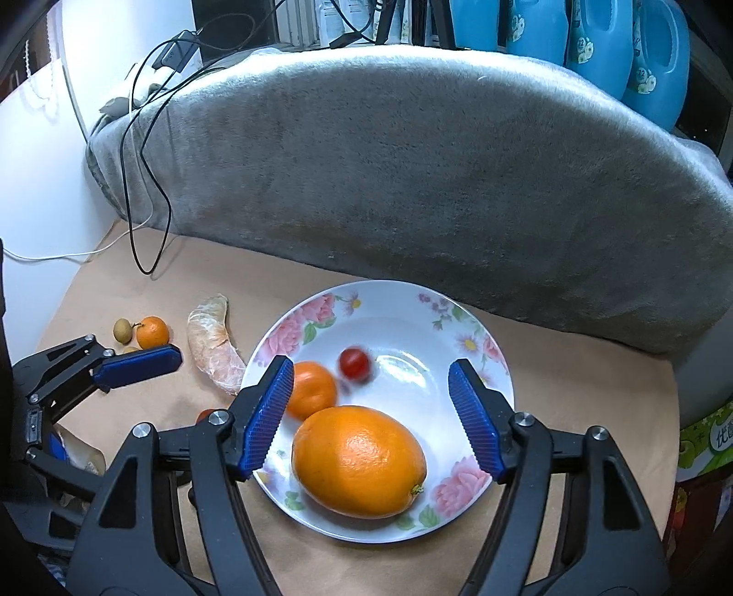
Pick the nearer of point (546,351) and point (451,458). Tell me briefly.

Should be point (451,458).

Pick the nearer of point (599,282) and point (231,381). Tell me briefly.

Should be point (599,282).

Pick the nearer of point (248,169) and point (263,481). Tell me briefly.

Should be point (263,481).

